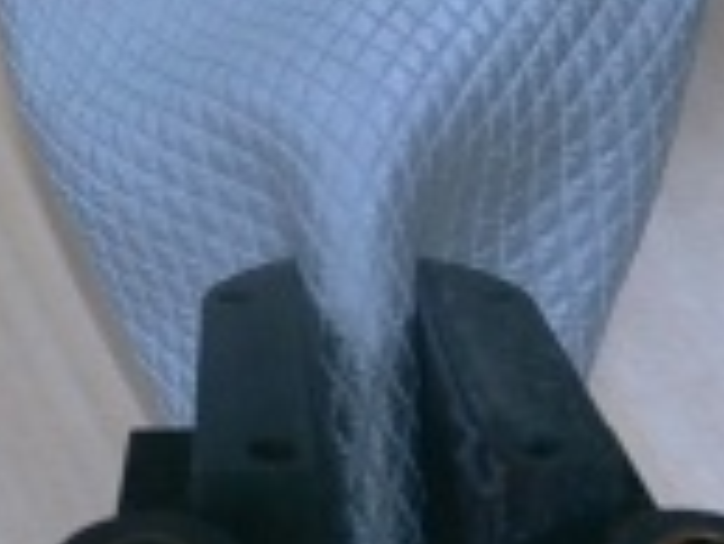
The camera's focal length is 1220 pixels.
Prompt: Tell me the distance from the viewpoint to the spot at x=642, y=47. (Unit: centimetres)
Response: 10.3 cm

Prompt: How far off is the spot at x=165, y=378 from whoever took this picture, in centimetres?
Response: 11.0 cm

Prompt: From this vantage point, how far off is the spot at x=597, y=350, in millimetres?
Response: 137 mm

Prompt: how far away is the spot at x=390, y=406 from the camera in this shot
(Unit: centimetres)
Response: 9.0 cm

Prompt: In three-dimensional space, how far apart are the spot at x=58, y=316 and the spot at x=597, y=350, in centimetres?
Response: 6.3 cm

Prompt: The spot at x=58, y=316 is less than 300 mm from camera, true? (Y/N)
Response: Y

